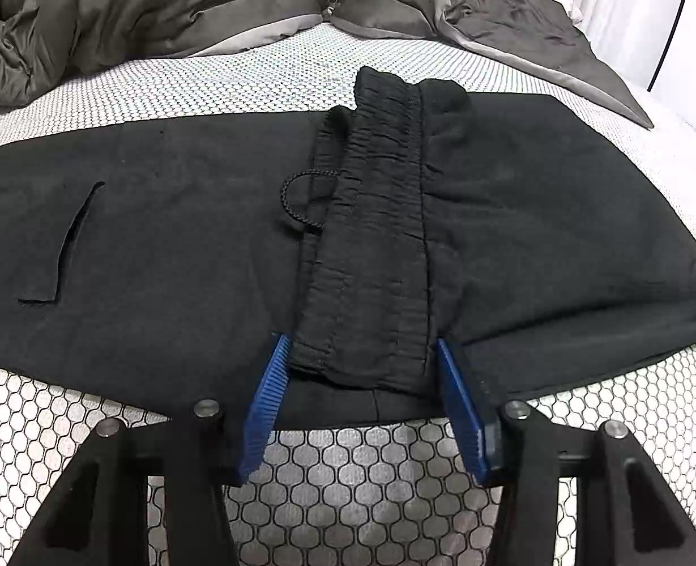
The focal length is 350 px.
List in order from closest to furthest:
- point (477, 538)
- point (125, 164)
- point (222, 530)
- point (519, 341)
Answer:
point (222, 530) → point (477, 538) → point (519, 341) → point (125, 164)

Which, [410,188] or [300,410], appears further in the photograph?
[410,188]

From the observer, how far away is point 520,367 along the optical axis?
13.0cm

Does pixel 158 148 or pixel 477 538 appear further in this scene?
pixel 158 148

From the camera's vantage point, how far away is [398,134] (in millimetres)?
186

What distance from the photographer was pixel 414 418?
0.12m

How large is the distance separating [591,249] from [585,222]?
0.079ft

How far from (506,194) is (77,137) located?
0.33 m

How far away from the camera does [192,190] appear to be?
0.18 metres

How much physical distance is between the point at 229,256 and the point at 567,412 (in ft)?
0.55

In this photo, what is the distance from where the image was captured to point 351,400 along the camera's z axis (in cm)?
12.0

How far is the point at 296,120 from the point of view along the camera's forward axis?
0.781 feet

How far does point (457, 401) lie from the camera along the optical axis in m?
0.09

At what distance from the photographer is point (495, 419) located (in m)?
0.08

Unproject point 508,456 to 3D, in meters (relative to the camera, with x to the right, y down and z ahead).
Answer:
(0.036, 0.040, 0.067)

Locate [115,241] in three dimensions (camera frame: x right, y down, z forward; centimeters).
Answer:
(-12.0, -1.9, 15.2)

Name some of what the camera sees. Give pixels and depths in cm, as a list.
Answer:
- honeycomb-patterned sheet (371,508): 10.1 cm
- elastic waistband (371,246): 14.8 cm

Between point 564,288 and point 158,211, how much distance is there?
0.21 metres
